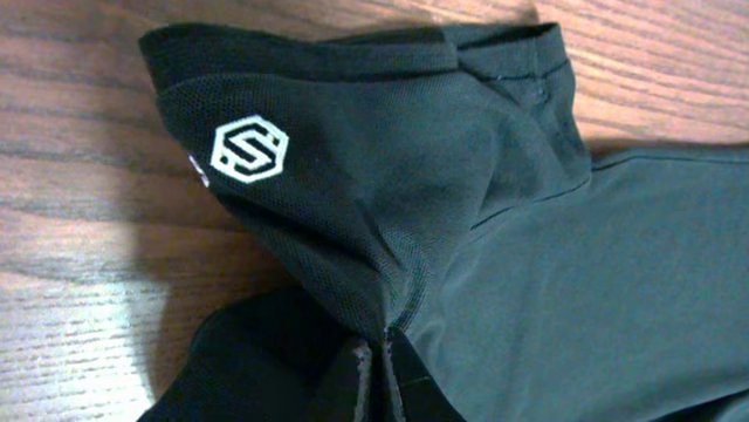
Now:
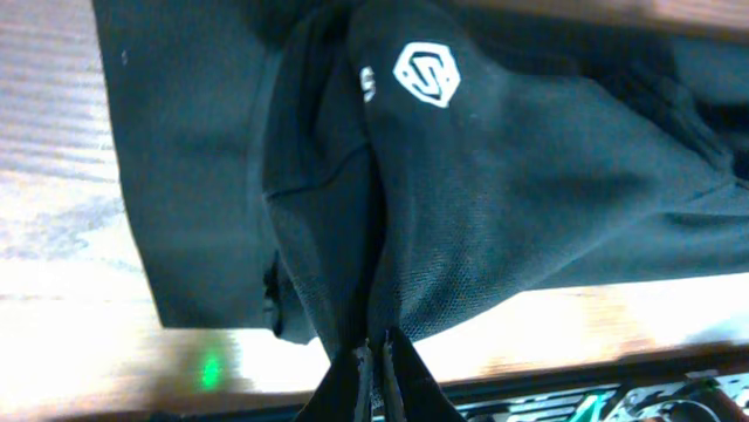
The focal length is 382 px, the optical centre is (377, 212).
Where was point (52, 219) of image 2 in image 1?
out of view
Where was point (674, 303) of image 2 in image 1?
out of view
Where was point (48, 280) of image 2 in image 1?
out of view
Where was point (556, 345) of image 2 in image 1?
out of view
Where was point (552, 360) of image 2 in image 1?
out of view
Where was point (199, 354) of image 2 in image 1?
out of view
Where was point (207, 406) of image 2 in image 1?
out of view
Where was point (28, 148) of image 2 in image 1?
out of view
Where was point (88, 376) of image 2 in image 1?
out of view
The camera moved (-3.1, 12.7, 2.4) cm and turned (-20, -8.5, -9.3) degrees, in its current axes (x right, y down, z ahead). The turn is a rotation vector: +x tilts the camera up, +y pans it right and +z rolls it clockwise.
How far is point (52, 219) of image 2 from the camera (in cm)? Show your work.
Match in image 1: out of view, so can't triangulate
Estimated depth: about 18.4 cm
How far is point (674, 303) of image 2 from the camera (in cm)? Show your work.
Match in image 1: out of view, so can't triangulate
Estimated depth: about 36.0 cm
